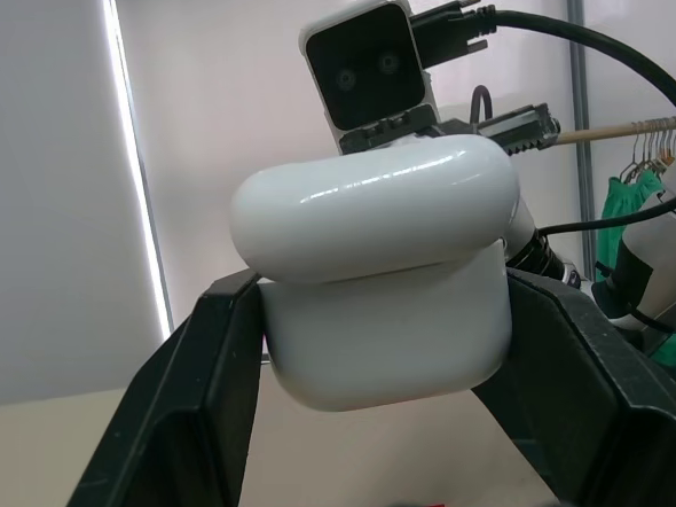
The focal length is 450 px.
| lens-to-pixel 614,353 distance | 64 mm |
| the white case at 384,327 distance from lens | 88 mm |
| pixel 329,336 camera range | 88 mm |
